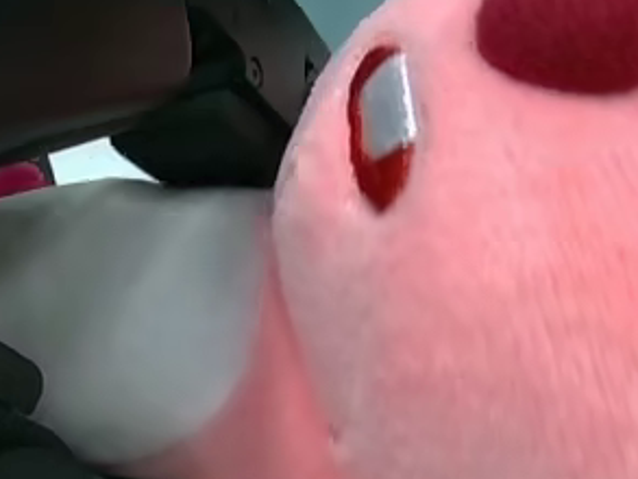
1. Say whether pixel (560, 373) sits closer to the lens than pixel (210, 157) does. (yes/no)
Yes.
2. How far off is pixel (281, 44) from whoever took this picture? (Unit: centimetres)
12.9 centimeters from the camera.
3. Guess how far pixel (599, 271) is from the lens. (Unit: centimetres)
Approximately 7.5 centimeters.
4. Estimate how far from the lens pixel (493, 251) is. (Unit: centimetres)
Approximately 7.8 centimeters.
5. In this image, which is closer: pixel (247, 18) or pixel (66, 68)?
It looks like pixel (66, 68) is nearer.
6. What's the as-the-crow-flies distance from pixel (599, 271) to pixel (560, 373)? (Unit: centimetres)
Looks like 0.9 centimeters.
